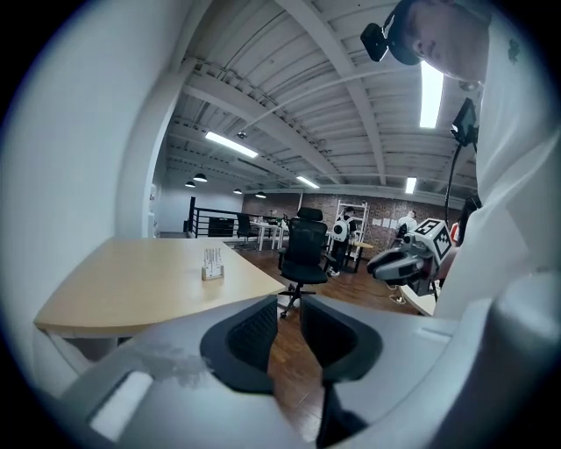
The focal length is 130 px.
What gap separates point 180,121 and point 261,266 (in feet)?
12.650

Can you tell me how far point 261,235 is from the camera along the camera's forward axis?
3524 millimetres

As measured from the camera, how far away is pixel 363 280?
257.0 cm

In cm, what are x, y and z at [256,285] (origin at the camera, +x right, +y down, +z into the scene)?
(-12.8, 26.9, 57.8)

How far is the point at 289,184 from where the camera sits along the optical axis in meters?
5.361

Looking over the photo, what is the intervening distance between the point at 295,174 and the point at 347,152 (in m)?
2.411

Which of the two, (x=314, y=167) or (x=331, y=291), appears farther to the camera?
(x=314, y=167)

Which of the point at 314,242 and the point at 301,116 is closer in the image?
the point at 314,242

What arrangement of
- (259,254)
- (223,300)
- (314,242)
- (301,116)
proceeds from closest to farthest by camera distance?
(223,300), (314,242), (301,116), (259,254)

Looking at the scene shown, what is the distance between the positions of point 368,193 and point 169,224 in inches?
281.63

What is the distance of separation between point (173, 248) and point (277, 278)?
1.719 metres

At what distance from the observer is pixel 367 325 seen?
4.5 centimetres

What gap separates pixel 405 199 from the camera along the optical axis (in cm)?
321.5

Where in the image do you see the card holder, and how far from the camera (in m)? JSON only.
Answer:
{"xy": [210, 264], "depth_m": 0.536}

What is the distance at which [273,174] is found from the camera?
16.798ft

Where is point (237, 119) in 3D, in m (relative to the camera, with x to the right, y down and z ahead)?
(-0.960, -2.207, 2.191)

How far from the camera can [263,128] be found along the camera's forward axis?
6.739ft

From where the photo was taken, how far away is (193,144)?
323.6 centimetres
